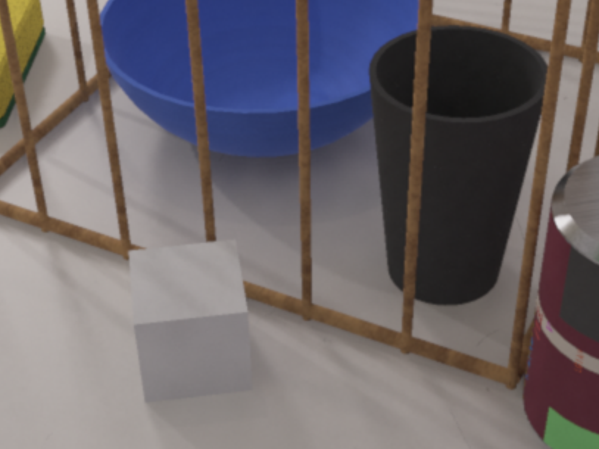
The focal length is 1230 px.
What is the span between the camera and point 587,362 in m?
0.45

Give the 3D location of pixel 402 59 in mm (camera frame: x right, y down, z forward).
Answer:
(45, -72, 537)

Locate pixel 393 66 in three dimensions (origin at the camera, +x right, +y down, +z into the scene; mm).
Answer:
(41, -68, 534)

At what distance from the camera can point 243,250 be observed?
591 mm

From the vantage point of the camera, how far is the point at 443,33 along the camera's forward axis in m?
0.54

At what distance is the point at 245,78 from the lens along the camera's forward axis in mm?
702

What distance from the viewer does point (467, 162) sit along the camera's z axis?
0.50 meters

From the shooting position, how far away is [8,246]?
0.60 metres

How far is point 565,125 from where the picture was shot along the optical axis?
66.7 cm

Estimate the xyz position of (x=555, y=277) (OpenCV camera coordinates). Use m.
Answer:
(0.092, 0.019, 0.446)

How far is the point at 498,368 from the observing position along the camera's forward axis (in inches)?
20.36

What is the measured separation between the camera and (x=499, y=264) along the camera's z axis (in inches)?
21.98
